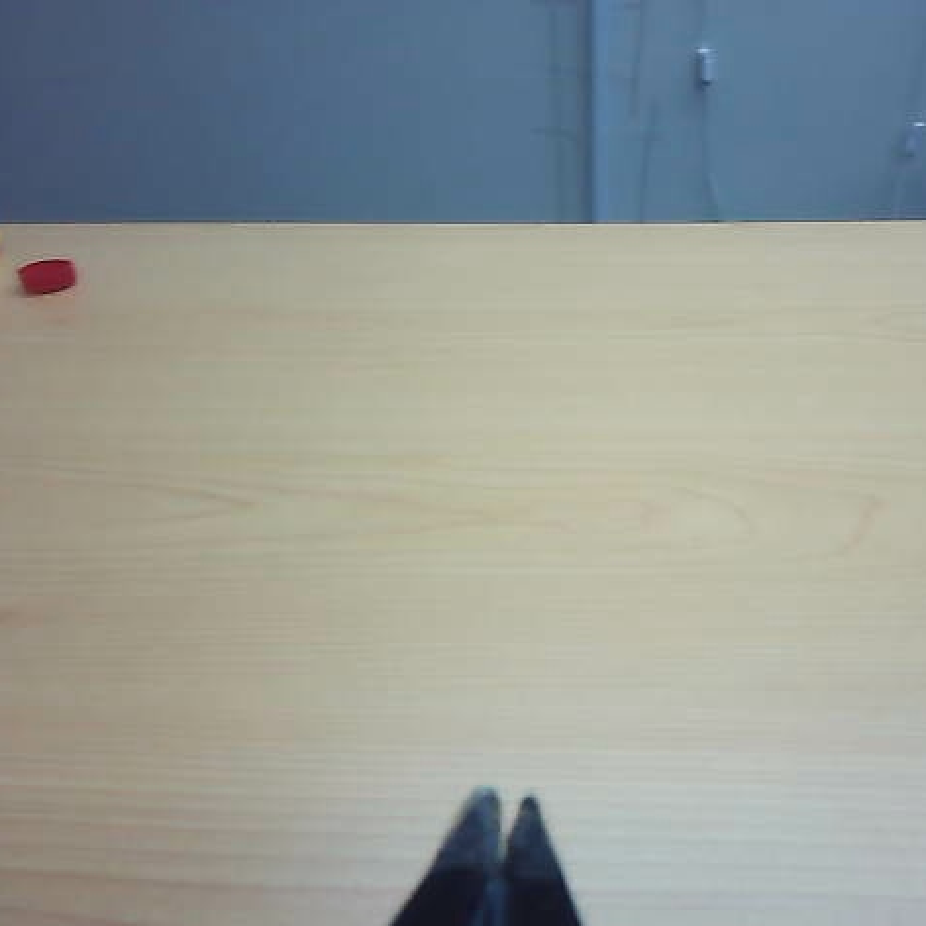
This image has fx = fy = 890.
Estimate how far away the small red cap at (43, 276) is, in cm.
55.2
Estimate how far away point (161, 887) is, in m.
0.23
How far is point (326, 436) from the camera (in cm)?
42.5
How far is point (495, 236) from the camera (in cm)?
66.3
